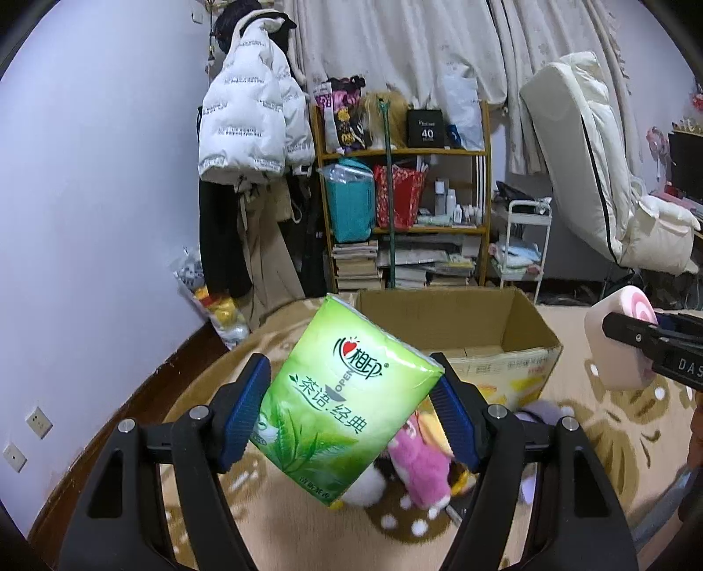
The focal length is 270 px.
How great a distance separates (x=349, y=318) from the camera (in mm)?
96

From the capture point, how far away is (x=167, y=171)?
89.8 cm

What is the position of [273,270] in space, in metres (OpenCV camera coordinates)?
(-0.318, -0.071, 1.130)

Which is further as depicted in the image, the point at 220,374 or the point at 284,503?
the point at 220,374

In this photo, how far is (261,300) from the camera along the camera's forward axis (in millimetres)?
1161

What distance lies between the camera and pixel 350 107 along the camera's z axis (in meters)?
0.899

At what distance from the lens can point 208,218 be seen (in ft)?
2.986

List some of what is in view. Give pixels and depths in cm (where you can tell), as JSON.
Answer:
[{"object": "cardboard box", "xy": [505, 347]}, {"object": "blanket", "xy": [615, 454]}, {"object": "pink plush toy", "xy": [422, 470], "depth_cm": 19.5}, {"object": "green tissue pack", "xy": [347, 404], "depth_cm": 8.7}, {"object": "pink-and-white swirl cushion", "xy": [615, 347]}]

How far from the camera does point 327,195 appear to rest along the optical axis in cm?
104.3

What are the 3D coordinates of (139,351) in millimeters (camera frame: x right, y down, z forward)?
(-840, 259, 830)

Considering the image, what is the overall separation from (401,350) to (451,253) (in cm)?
117.7

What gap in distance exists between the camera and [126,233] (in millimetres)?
759

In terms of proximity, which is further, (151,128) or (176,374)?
(176,374)

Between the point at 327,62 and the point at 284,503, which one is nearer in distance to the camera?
the point at 284,503

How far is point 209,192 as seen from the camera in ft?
2.920

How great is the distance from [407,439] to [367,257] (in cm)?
97.0

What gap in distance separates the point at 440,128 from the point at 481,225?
1.454 ft

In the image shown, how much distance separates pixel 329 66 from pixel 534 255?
4.121 ft
